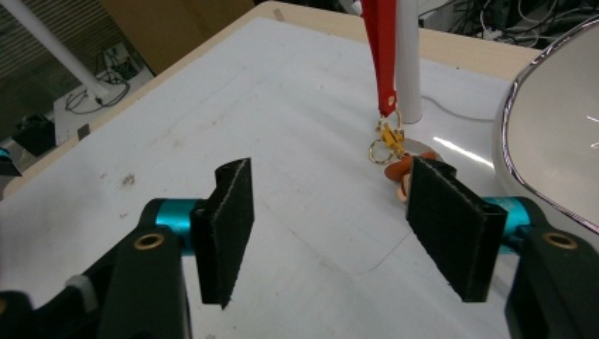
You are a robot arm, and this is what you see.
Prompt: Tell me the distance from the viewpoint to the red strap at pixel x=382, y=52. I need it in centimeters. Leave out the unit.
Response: 21.1

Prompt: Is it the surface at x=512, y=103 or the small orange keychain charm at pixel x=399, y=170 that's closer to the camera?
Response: surface at x=512, y=103

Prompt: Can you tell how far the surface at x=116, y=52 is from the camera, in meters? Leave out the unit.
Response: 1.945

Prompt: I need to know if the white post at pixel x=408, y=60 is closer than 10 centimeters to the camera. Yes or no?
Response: no

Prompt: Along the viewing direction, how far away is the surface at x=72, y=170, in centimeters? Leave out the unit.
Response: 43.4

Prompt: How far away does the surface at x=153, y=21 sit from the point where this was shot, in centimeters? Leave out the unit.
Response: 160.4

